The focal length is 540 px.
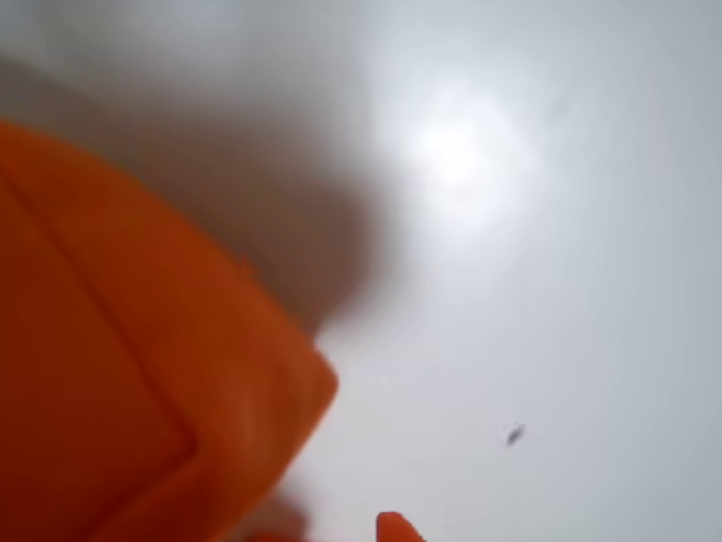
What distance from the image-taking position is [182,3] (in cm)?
8.7

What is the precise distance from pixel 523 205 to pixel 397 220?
24 millimetres

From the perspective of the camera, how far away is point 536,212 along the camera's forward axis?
0.107m

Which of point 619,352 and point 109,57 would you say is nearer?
point 109,57

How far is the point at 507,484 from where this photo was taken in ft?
0.488

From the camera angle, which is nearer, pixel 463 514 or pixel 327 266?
pixel 327 266

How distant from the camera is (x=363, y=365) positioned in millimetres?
128

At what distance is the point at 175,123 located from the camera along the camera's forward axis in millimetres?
97

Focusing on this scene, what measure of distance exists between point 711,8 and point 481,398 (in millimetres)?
89

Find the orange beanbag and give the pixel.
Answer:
[46,390]

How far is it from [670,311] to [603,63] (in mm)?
57

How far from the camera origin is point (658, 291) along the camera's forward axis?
4.59 inches

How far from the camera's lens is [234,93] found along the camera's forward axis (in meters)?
0.094

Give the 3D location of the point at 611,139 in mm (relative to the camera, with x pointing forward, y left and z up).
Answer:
(99, -45, 24)

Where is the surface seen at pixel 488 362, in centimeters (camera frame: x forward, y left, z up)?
(12.7, -2.9, -2.1)

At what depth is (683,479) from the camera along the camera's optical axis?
0.485 ft

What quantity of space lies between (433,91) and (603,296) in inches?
2.26

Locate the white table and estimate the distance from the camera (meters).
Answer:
(579, 186), 0.104 meters

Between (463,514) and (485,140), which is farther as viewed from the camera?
(463,514)
